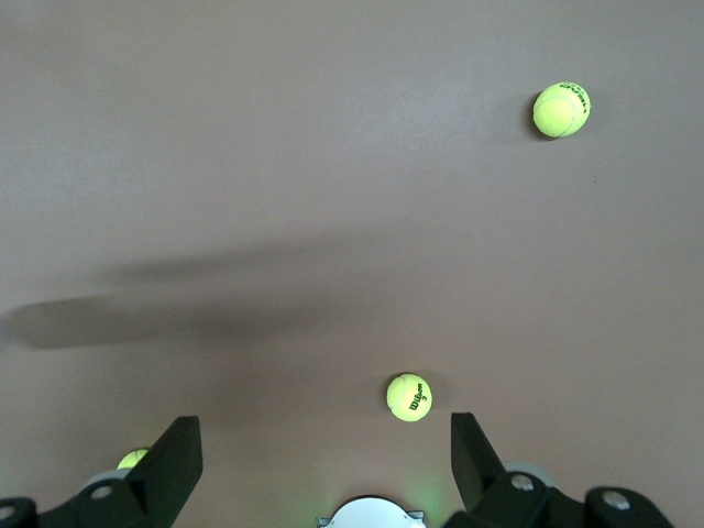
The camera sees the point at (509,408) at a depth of 67.3 cm.
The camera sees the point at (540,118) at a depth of 54.0 cm.
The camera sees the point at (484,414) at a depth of 67.7 cm.
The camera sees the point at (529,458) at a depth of 69.2 cm.
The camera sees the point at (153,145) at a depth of 60.1 cm.
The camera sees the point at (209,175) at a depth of 60.8 cm.
